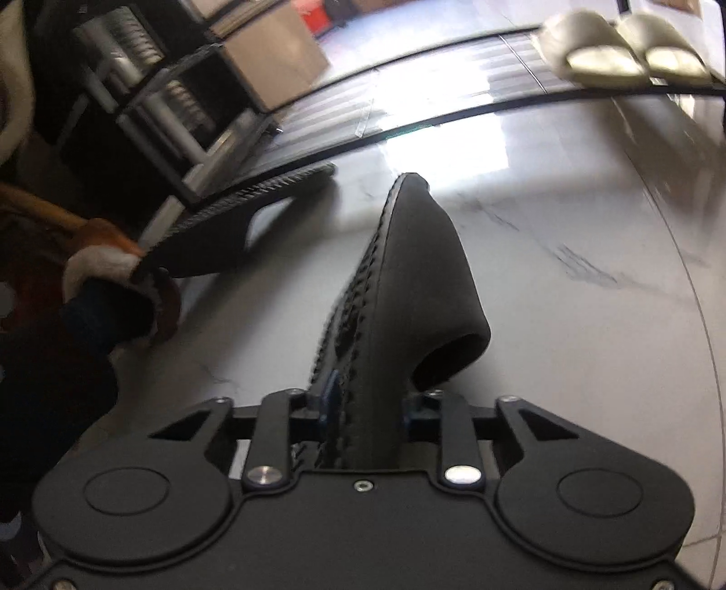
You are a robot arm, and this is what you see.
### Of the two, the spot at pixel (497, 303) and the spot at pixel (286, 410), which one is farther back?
the spot at pixel (497, 303)

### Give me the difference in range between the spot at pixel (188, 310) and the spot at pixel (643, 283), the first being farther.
23 cm

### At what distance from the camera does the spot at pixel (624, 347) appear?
16 cm

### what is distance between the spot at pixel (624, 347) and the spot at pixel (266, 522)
21 cm

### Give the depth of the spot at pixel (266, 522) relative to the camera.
4 cm

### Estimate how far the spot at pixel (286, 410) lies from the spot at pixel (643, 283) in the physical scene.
24 cm

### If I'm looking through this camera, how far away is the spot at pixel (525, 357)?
20 cm

